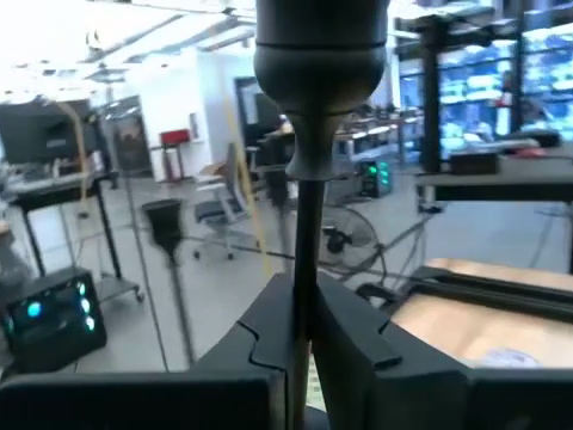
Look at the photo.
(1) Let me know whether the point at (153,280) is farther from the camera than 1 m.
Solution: yes
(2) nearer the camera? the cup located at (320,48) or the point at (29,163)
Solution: Out of the cup located at (320,48) and the point at (29,163), closest to the camera is the cup located at (320,48).
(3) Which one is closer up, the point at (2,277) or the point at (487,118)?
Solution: Of the two, the point at (2,277) and the point at (487,118), the one nearest the camera is the point at (2,277).
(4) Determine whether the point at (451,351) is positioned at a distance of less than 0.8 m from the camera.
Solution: yes
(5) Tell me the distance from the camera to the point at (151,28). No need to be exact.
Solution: Judging by eye, the point at (151,28) is 4.4 m from the camera.
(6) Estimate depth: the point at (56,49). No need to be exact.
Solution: Relative to the camera, the point at (56,49) sits at a depth of 3.6 m.
